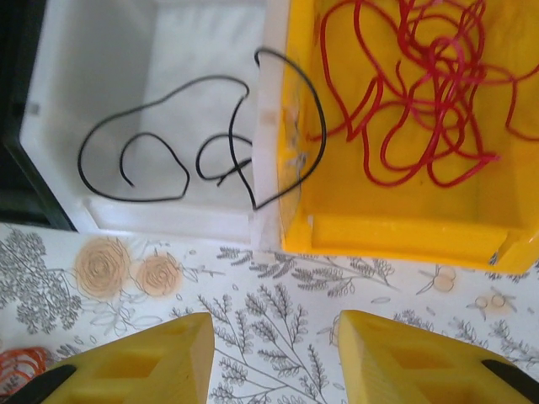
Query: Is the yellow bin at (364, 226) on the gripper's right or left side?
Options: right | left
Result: right
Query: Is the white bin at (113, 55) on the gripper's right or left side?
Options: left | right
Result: left
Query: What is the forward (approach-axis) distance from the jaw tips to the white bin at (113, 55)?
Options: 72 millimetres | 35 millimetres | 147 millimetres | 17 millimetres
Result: 147 millimetres
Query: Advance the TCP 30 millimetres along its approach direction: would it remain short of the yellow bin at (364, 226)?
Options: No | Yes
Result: Yes
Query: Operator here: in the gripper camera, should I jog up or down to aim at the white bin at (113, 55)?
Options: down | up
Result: up
